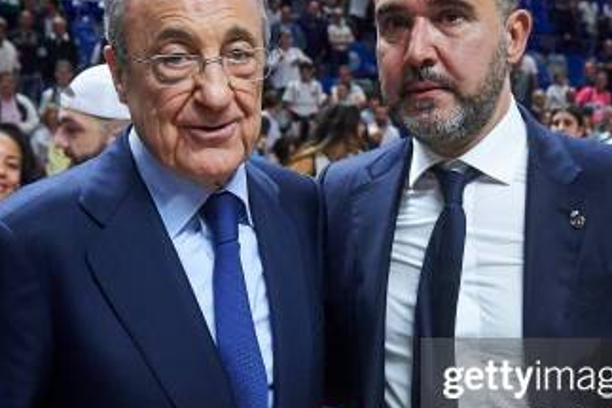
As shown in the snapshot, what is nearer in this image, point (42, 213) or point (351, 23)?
point (42, 213)

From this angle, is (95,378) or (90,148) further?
(90,148)

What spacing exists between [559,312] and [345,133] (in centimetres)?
330

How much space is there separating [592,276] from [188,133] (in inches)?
23.9

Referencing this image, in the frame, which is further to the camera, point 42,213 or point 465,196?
point 465,196

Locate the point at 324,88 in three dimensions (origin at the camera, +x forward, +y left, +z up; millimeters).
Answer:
(13433, -237, 1433)

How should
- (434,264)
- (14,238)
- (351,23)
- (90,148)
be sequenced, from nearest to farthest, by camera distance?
(14,238) < (434,264) < (90,148) < (351,23)

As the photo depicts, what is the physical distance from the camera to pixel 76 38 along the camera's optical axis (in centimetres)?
1211

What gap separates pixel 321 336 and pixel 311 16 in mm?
13284

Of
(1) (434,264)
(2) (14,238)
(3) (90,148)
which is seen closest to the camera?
(2) (14,238)

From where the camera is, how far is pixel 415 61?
1598mm

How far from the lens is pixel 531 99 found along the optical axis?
1254 cm

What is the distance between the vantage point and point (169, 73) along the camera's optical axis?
4.50 feet

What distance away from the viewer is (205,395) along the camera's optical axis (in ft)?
4.27

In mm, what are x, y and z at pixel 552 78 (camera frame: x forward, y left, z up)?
(15826, -3615, 1830)

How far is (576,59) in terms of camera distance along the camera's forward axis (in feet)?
57.6

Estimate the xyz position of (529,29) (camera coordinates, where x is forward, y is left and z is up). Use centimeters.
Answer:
(171, -35, 27)

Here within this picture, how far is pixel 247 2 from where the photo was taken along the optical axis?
141 cm

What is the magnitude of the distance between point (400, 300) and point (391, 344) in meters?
0.07

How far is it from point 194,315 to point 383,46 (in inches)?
22.7

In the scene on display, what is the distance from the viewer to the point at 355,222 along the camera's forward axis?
1642mm

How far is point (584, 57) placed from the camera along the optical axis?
17783 mm

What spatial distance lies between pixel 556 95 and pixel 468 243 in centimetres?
1221
